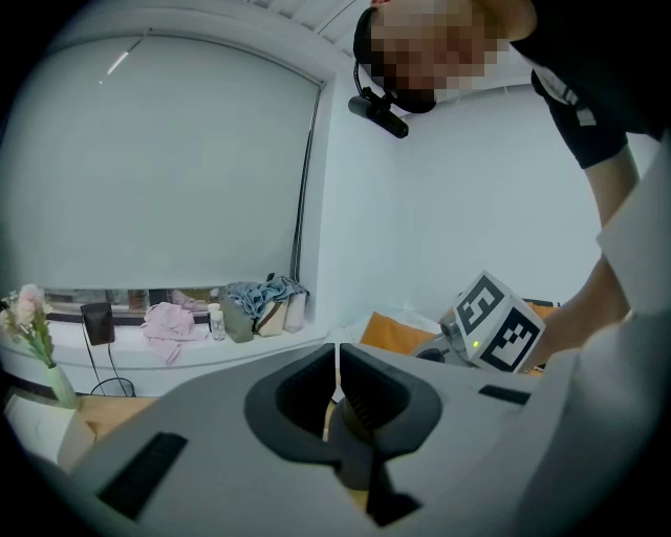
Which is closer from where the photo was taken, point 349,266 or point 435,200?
point 349,266

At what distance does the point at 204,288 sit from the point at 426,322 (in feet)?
4.411

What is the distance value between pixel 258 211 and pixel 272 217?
103mm

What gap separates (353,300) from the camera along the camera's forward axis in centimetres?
121.7

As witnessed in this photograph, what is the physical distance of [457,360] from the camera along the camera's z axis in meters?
0.137

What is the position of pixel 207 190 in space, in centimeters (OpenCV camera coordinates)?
(-76.7, -46.3, 72.8)

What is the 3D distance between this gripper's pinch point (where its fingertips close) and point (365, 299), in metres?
1.240

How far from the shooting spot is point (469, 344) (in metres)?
0.110

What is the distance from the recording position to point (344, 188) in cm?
106.3

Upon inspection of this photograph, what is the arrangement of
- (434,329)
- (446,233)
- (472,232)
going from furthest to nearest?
(446,233)
(472,232)
(434,329)

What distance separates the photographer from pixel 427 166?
1.362m

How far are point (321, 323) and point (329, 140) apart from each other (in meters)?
1.288

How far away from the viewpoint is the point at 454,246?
3.952 ft

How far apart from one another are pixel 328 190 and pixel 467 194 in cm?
123.2

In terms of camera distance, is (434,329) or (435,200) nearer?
(434,329)

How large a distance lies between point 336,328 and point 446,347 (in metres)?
1.013

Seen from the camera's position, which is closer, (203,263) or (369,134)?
(203,263)

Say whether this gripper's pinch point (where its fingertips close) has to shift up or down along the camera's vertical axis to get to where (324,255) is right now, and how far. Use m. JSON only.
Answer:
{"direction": "up", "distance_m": 0.136}

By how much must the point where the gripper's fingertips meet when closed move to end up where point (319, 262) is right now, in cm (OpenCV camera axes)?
(-11.6, -8.8, 88.1)

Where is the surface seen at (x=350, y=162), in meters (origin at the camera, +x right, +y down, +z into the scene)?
(0.110, -0.814, 1.076)

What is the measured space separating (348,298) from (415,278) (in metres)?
0.759

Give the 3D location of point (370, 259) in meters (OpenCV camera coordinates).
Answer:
(0.288, -0.072, 1.308)

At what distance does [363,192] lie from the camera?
1.189m

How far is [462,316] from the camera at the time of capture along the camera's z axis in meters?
0.141

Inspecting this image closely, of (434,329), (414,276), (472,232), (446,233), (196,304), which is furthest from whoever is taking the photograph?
(414,276)

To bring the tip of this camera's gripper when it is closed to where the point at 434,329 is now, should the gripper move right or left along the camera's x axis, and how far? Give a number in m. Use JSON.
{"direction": "right", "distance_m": 0.508}

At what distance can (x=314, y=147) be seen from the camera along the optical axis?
1071 millimetres
